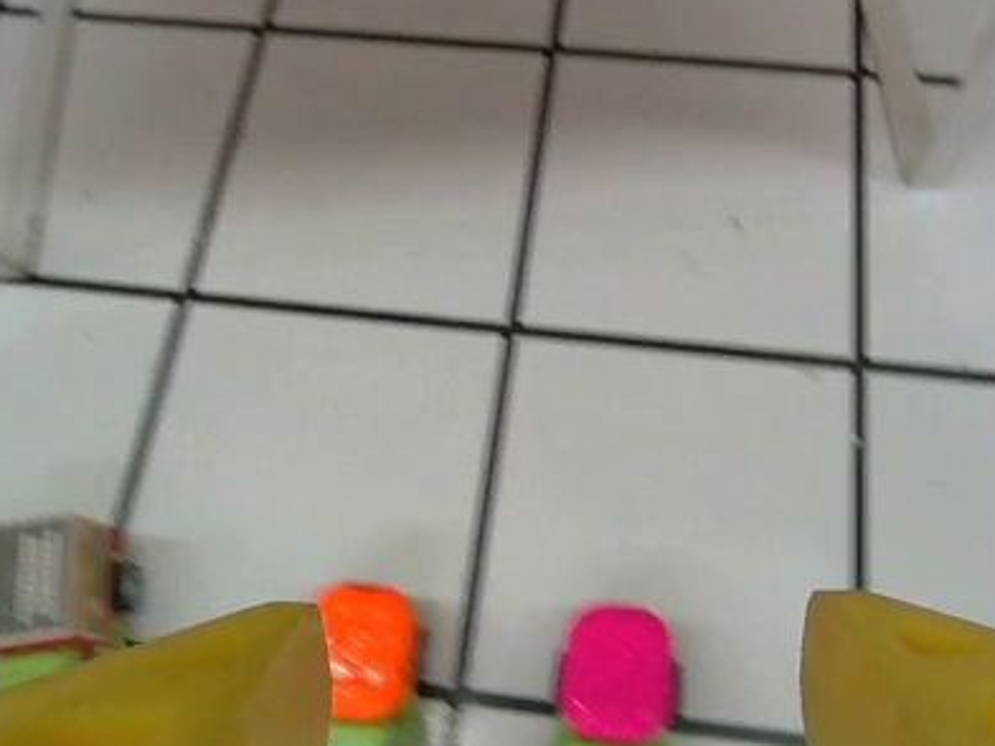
Someone faces the lens and wants the orange-topped car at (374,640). Starting from the pink-topped vehicle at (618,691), which way should they reach, their left or right?
right
If this image were projected onto a thin translucent screen, which side of the pink-topped vehicle would the orange-topped car seem to be on, right or left, to someone standing beside the projector?
left
